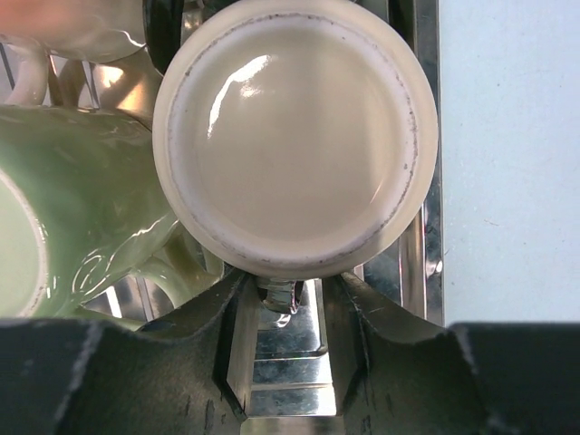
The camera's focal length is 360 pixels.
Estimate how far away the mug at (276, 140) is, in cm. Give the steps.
Actual span: about 8.0 cm
Edges: (153, 140), (437, 140)
Span in pixels = 437 - 153 = 284 px
Distance from the camera = focal length * actual span / span in pixels = 360 * 8.0 / 284 = 10.1 cm
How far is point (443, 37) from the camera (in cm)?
16.1
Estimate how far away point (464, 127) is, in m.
0.17
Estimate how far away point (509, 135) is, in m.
0.17
